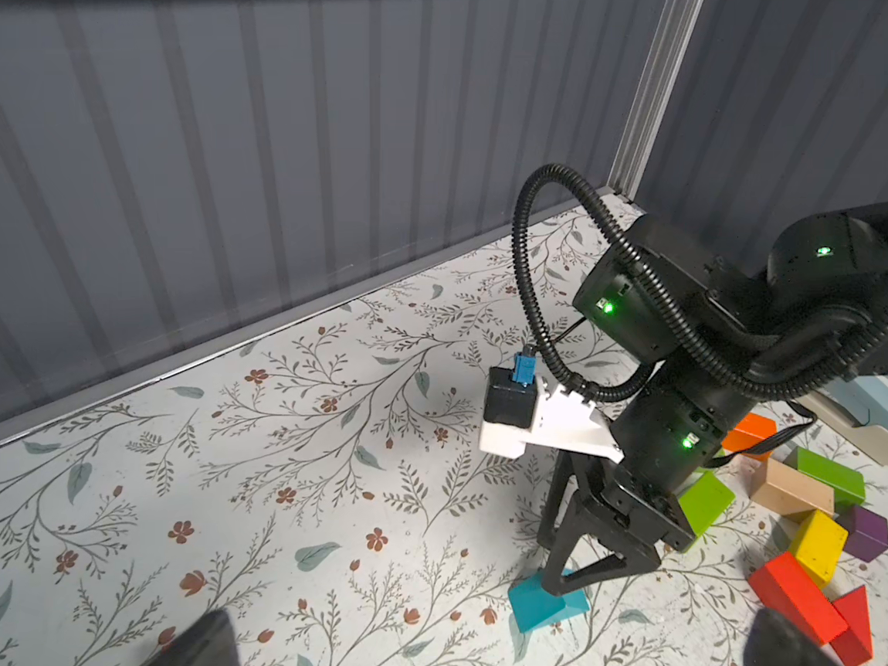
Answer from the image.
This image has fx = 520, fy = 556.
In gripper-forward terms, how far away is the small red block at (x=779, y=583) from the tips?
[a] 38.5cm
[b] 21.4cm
b
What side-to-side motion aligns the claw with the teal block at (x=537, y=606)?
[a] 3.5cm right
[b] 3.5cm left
a
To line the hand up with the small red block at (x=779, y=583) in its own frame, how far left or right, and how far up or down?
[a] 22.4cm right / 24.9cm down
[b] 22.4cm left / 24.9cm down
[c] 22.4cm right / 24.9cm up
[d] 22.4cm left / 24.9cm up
a
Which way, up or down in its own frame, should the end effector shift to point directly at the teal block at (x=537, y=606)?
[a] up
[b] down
b
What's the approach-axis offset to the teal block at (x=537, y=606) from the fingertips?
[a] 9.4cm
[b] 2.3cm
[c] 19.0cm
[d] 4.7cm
c
